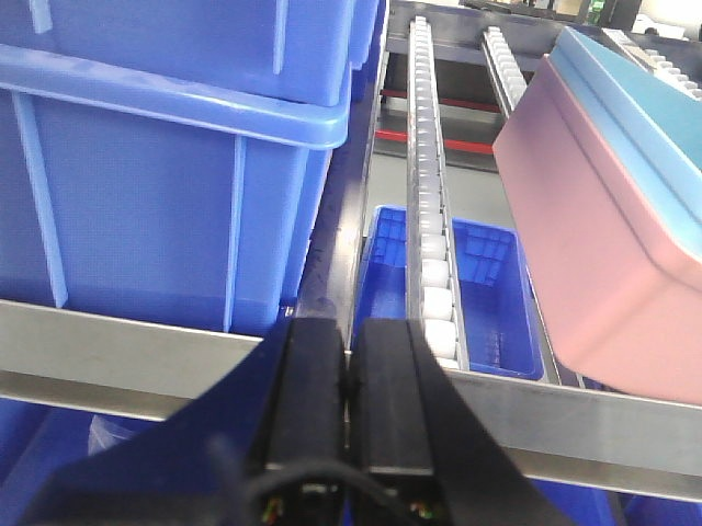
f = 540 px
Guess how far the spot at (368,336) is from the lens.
10.9 centimeters
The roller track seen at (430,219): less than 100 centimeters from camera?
yes
